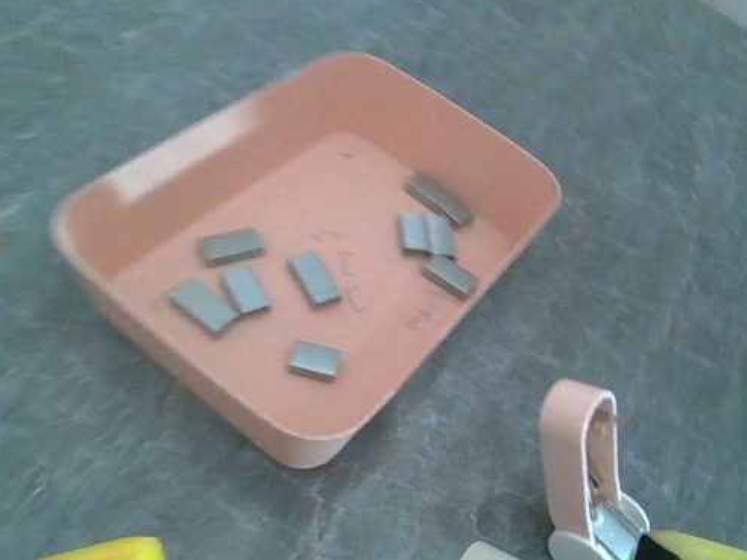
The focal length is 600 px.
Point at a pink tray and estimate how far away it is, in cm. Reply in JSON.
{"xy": [304, 161], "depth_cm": 30.2}
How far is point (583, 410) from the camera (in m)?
0.18
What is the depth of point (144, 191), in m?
0.23
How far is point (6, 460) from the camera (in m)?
0.20
